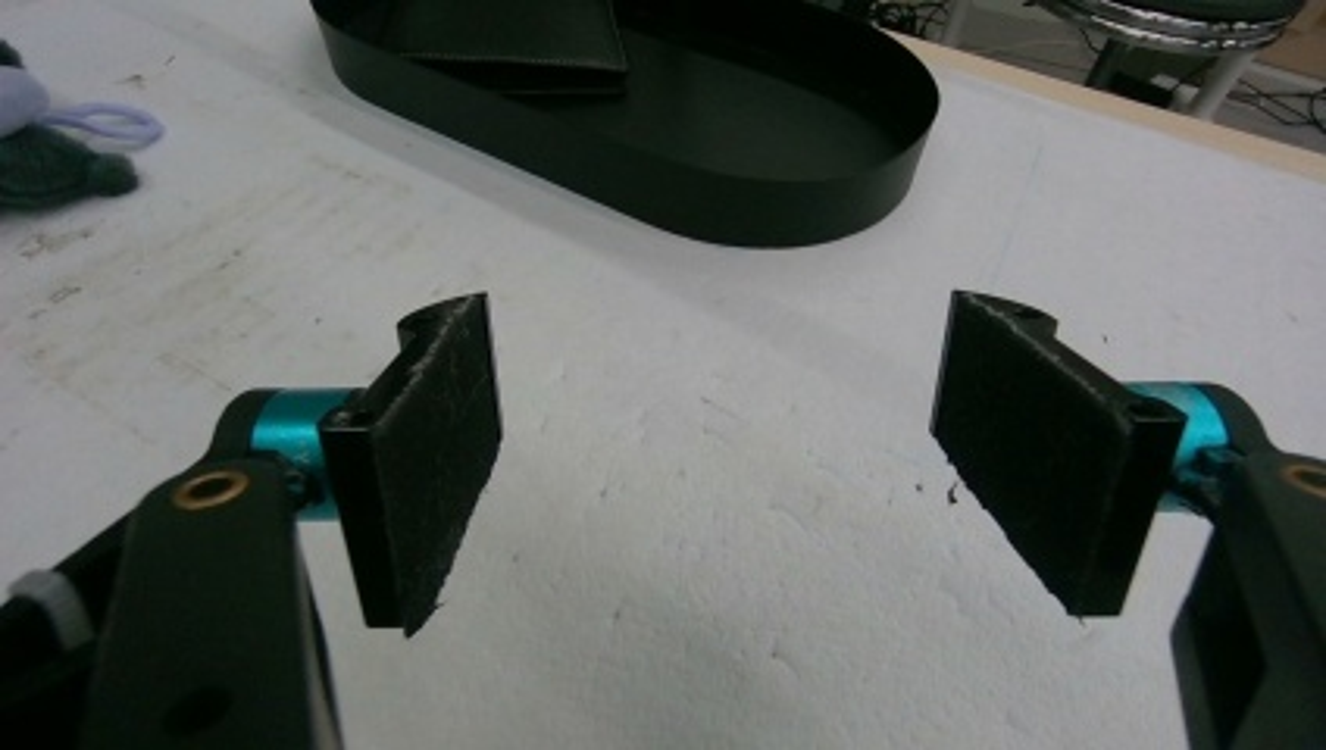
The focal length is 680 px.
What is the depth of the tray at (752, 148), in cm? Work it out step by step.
Real size ≈ 21.6 cm
Edge pixels: (420, 123), (930, 123)
Apparent size = 930 − 420 = 510 px
Depth = focal length × real size ÷ apparent size = 680 × 21.6 ÷ 510 = 28.8 cm
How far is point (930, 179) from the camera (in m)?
0.287
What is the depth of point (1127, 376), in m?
0.219
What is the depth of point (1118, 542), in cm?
7.7
